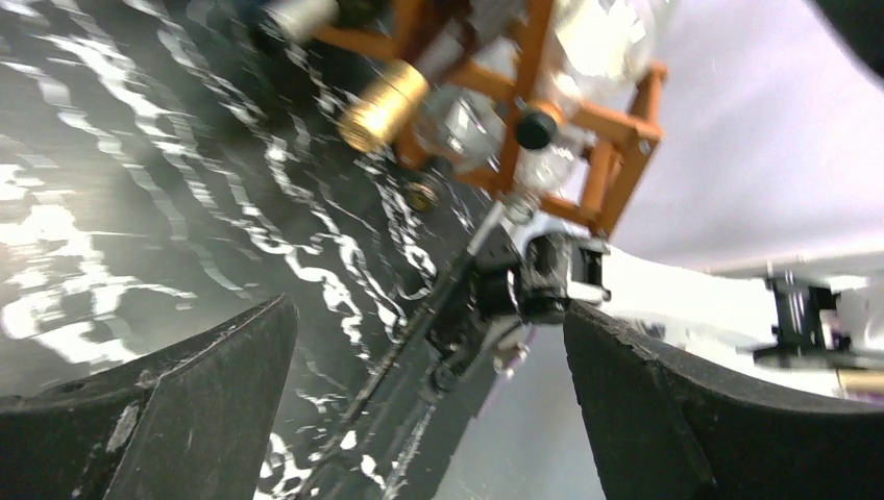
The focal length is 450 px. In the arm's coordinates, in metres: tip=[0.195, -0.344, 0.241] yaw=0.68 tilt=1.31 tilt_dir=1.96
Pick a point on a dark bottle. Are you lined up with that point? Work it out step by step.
Dark bottle: at (468, 23)
Going straight down, the gripper lands at: (182, 351)
Gap right in the image ≈ 0.112 m
Gap up in the image ≈ 0.243 m
Image right, in the arm's axes = (cos(yaw), sin(yaw)) = (cos(0.68), sin(0.68)) = (0.778, 0.629)
Image up, in the arm's axes = (-sin(yaw), cos(yaw)) = (-0.629, 0.778)
Move = gap right × image right + gap up × image up = 0.112 × (0.778, 0.629) + 0.243 × (-0.629, 0.778) = (-0.066, 0.260) m
Target = tip + move = (0.195, -0.344) + (-0.066, 0.260) = (0.129, -0.084) m
Length of the move = √((-0.066)² + 0.260²) = 0.268 m
Lined up (within 0.02 m)? 0.268 ≥ 0.02, so no
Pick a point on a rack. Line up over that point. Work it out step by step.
Rack: at (628, 130)
Going straight down, the gripper lands at: (182, 351)
Gap right in the image ≈ 0.230 m
Gap up in the image ≈ 0.175 m
Image right, in the arm's axes = (cos(yaw), sin(yaw)) = (cos(0.68), sin(0.68)) = (0.778, 0.629)
Image up, in the arm's axes = (-sin(yaw), cos(yaw)) = (-0.629, 0.778)
Move = gap right × image right + gap up × image up = 0.230 × (0.778, 0.629) + 0.175 × (-0.629, 0.778) = (0.069, 0.281) m
Target = tip + move = (0.195, -0.344) + (0.069, 0.281) = (0.264, -0.063) m
Length of the move = √(0.069² + 0.281²) = 0.289 m
Lined up before moving (within 0.02 m)? 0.289 ≥ 0.02, so no
